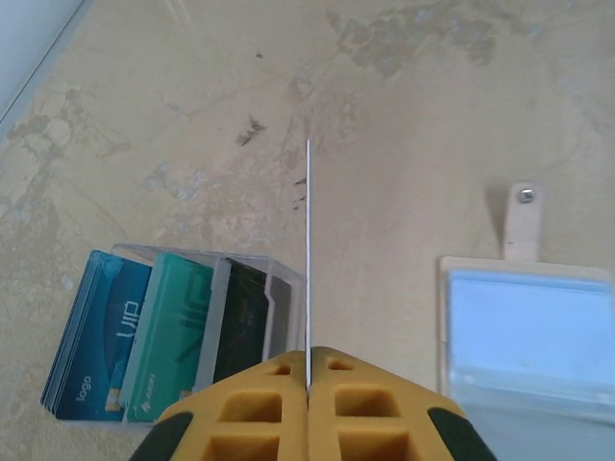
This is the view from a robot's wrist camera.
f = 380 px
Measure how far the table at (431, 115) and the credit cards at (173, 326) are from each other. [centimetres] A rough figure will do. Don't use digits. twenty-six centimetres
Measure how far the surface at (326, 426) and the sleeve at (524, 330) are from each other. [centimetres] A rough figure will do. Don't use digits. twenty-two centimetres
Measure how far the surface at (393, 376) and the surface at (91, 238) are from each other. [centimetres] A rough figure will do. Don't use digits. thirty-two centimetres
